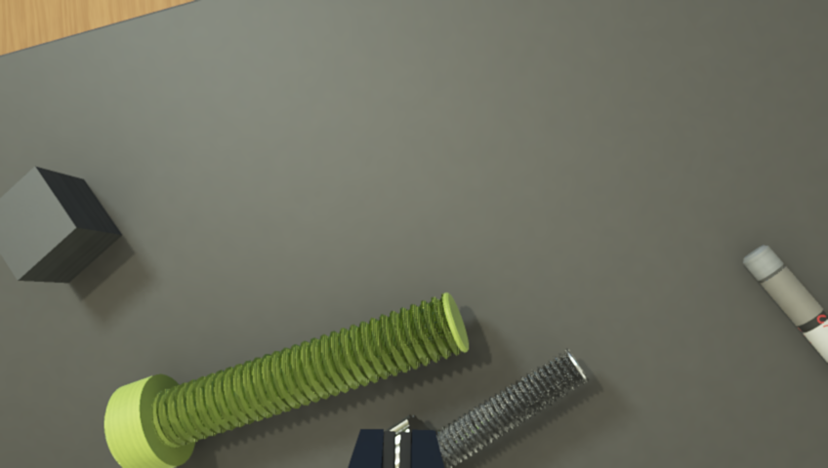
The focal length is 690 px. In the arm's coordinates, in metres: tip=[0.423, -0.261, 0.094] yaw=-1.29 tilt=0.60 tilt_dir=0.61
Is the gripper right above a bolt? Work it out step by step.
Bolt: pixel (500, 410)
Spot straight below the gripper: (473, 389)
Gap right in the image ≈ 0.011 m
Gap up in the image ≈ -0.003 m
Image right, in the arm's axes = (cos(yaw), sin(yaw)) = (cos(-1.29), sin(-1.29)) = (0.277, -0.961)
Image up, in the arm's axes = (-sin(yaw), cos(yaw)) = (0.961, 0.277)
Move = gap right * image right + gap up * image up = 0.011 * (0.277, -0.961) + (-0.003) * (0.961, 0.277) = (0.000, -0.011) m
Target = tip + move = (0.423, -0.261) + (0.000, -0.011) = (0.423, -0.272) m
Length of the move = sqrt(0.000^2 + (-0.011)^2) = 0.011 m
Lined up (within 0.02 m)? 0.011 < 0.02, so yes
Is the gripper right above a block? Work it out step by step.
Block: pixel (53, 227)
Spot straight below the gripper: (473, 389)
Gap right in the image ≈ -0.142 m
Gap up in the image ≈ 0.052 m
Image right, in the arm's axes = (cos(yaw), sin(yaw)) = (cos(-1.29), sin(-1.29)) = (0.277, -0.961)
Image up, in the arm's axes = (-sin(yaw), cos(yaw)) = (0.961, 0.277)
Move = gap right * image right + gap up * image up = -0.142 * (0.277, -0.961) + 0.052 * (0.961, 0.277) = (0.011, 0.151) m
Target = tip + move = (0.423, -0.261) + (0.011, 0.151) = (0.434, -0.110) m
Length of the move = sqrt(0.011^2 + 0.151^2) = 0.151 m
Lined up (within 0.02 m)? 0.151 >= 0.02, so no
